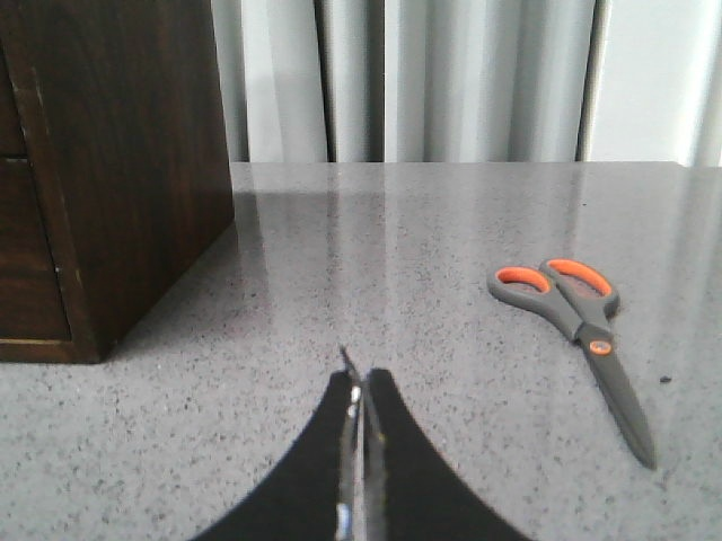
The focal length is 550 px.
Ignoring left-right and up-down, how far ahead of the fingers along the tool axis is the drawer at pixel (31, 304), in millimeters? It's 170 mm.
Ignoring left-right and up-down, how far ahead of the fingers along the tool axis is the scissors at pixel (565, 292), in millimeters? It's 226 mm.
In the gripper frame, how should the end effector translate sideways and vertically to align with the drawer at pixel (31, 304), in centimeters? In gripper coordinates, pointing the fingers straight at the drawer at pixel (31, 304) calls for a shift of 17.4 cm to the left and 5.5 cm down.
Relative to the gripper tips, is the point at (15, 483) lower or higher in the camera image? In the camera image, the point at (15, 483) appears lower than the gripper tips.
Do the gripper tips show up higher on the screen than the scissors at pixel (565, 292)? No.
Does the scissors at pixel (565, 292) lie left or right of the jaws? From what I can see, right.
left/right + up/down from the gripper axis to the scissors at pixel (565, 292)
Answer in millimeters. You'd move 132 mm to the right and 75 mm down.
